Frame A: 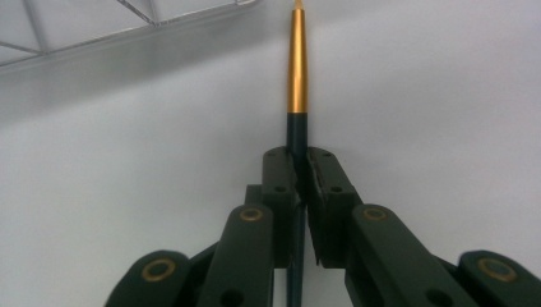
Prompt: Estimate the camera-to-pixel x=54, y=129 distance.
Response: Close to 0.104 meters.

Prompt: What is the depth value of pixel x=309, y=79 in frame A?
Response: Estimated at 0.104 meters.

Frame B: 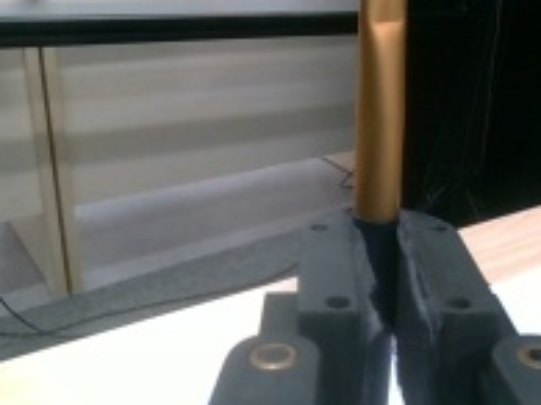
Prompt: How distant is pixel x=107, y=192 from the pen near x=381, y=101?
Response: Roughly 1.493 meters.

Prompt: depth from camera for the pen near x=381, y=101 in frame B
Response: It's 0.097 meters away.

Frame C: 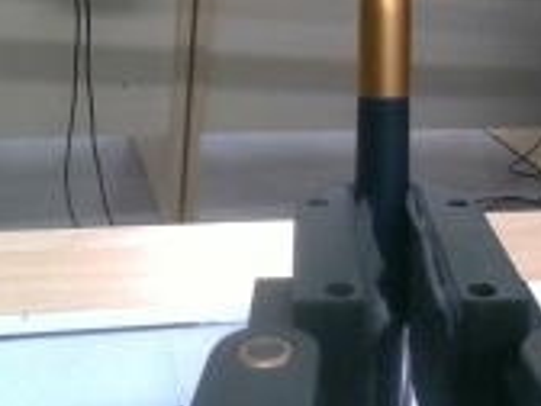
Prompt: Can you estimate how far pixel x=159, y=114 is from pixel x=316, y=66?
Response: Roughly 0.363 meters.

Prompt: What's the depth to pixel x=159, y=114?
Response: Roughly 1.462 meters from the viewpoint.

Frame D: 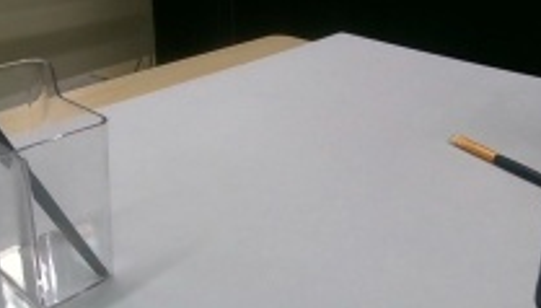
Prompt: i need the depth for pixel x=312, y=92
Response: Pixel x=312, y=92 sits about 0.550 meters away.

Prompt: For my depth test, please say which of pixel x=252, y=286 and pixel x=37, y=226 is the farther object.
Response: Pixel x=252, y=286 sits farther back.

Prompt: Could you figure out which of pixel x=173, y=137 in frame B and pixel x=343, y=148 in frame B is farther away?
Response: Pixel x=343, y=148 in frame B.

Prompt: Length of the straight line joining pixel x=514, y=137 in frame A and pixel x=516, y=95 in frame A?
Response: approx 0.017 meters

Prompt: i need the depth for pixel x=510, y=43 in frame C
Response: About 1.675 meters from the camera.

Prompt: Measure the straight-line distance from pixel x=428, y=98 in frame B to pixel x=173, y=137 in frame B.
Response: Looks like 0.651 meters.

